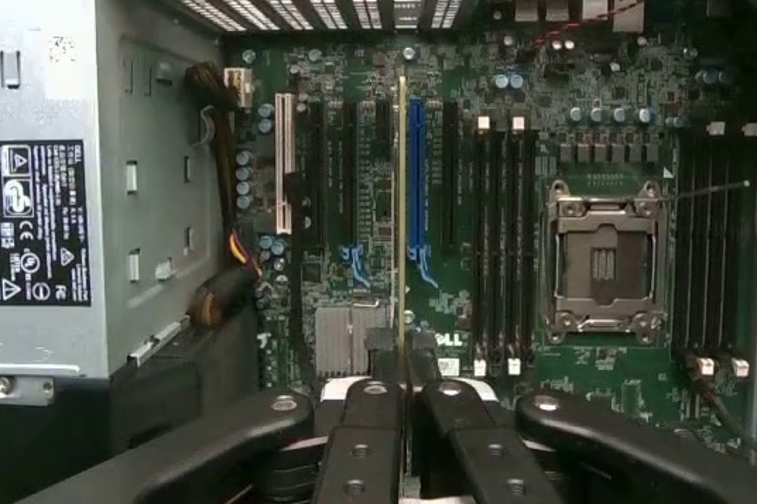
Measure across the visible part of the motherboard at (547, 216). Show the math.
Actual size ≈ 31.9 cm
Edges: (237, 206), (751, 224)
Size in pixels = sqrt((751 - 237)^2 + (224 - 206)^2) = 514 px
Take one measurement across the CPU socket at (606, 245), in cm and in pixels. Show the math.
Actual size ≈ 8.3 cm
Edges: (605, 330), (607, 197)
Size in pixels = sqrt((607 - 605)^2 + (330 - 197)^2) = 133 px
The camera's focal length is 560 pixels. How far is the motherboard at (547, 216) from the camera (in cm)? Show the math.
Depth = focal length * actual size / size in pixels = 560 * 31.9 / 514 = 34.8 cm
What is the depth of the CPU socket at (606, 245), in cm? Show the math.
Depth = focal length * actual size / size in pixels = 560 * 8.3 / 133 = 34.9 cm
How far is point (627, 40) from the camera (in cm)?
33.6
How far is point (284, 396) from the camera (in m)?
0.102
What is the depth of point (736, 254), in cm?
33.9
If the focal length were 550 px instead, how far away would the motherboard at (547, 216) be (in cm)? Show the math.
Depth = focal length * actual size / size in pixels = 550 * 31.9 / 514 = 34.1 cm
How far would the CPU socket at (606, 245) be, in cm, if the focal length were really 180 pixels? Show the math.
Depth = focal length * actual size / size in pixels = 180 * 8.3 / 133 = 11.2 cm
